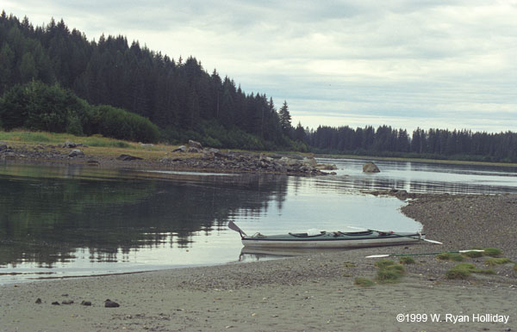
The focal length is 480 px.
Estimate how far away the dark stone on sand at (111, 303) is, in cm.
1124.2
